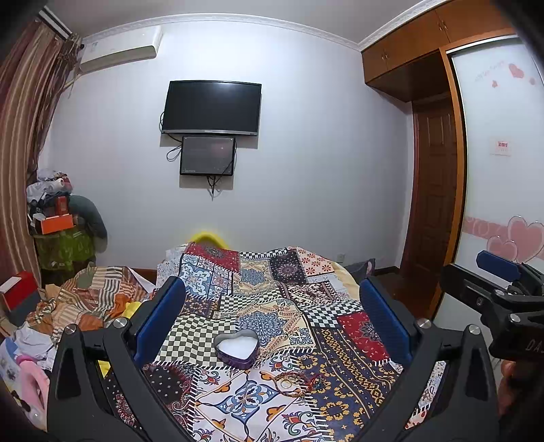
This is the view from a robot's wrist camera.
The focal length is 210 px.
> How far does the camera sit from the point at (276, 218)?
6ft
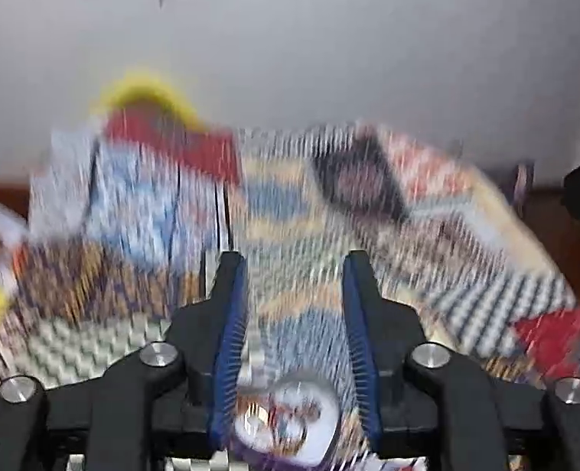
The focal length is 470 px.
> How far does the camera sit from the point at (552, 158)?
7ft
